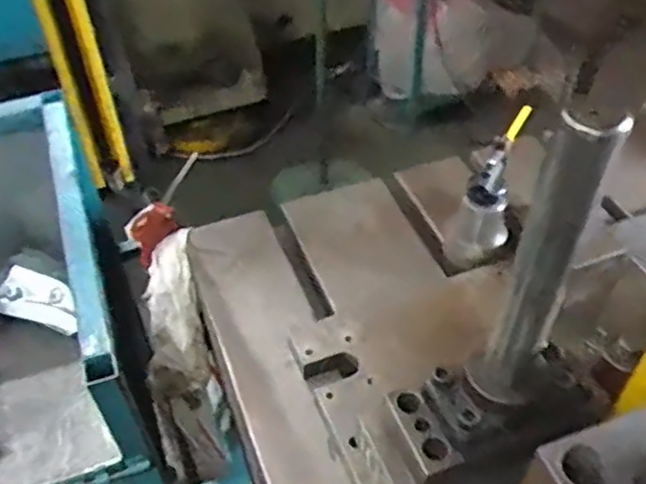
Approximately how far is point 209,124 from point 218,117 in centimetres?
5.0

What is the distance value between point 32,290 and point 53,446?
301 mm

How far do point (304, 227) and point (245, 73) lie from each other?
6.481ft

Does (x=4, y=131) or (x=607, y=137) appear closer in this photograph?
(x=607, y=137)

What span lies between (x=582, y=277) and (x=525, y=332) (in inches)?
13.76

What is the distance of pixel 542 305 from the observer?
40.8cm

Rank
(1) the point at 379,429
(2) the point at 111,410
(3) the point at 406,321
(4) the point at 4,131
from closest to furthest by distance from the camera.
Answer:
(1) the point at 379,429 < (3) the point at 406,321 < (2) the point at 111,410 < (4) the point at 4,131

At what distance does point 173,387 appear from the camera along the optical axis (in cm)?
94.2

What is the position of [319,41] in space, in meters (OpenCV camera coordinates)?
(-0.016, -0.794, 2.718)

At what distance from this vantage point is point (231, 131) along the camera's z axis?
2.83 m

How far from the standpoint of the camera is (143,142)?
2.56m

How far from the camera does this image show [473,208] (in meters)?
0.77

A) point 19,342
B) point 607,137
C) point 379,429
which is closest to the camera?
point 607,137

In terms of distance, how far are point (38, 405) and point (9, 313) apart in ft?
0.68

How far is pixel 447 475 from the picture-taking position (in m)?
0.48

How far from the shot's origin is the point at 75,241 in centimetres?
109.1

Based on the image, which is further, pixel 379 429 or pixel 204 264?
pixel 204 264

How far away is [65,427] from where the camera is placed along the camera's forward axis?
117.0 cm

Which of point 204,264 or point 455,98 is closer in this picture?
point 204,264

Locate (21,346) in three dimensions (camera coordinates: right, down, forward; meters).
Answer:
(-0.581, 0.200, 1.252)

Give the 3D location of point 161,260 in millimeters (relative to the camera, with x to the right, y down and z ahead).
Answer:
(-211, 25, 863)

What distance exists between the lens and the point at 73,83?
77.9 centimetres

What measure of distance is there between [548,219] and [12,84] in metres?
2.23
